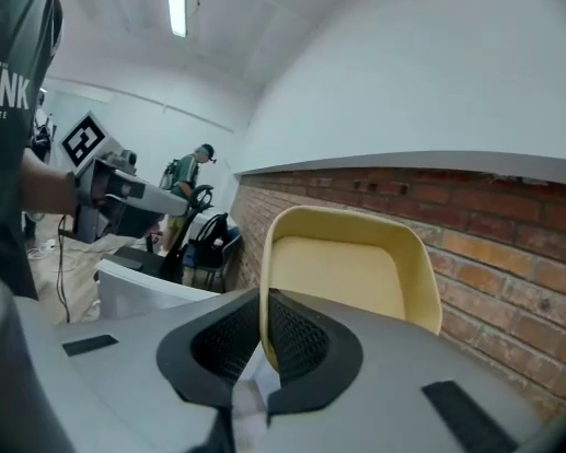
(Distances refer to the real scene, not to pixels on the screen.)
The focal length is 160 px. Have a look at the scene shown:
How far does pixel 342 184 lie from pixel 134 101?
126.72 inches

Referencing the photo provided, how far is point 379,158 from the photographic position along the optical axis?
1.400 feet

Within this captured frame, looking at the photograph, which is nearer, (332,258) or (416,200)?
(332,258)

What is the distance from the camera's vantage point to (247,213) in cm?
178.5

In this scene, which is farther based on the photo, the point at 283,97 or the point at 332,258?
the point at 283,97

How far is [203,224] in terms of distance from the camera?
1.908 meters

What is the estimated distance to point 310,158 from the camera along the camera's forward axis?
70.2 centimetres

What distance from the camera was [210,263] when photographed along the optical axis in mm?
1452

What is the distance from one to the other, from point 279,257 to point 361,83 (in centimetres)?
74.6

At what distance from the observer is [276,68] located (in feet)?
5.995

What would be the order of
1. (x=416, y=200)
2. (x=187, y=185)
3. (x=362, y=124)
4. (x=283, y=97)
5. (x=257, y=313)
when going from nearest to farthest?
(x=257, y=313) < (x=416, y=200) < (x=362, y=124) < (x=283, y=97) < (x=187, y=185)

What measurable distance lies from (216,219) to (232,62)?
2566 millimetres

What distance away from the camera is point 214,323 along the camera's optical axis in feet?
0.227

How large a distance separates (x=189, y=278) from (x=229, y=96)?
283.7cm

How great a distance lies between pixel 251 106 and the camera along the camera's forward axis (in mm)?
2418

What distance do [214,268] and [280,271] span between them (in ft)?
4.942

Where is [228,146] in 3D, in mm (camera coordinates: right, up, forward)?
(-903, 1325, 2440)

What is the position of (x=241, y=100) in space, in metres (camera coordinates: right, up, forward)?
(-0.700, 2.179, 2.311)

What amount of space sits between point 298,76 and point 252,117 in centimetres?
159.8

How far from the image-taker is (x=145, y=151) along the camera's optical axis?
1.869m

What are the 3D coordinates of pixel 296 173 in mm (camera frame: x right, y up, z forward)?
(91, 354, 1070)

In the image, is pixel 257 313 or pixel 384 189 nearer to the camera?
pixel 257 313

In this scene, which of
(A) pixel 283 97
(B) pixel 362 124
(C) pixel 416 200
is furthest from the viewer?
(A) pixel 283 97
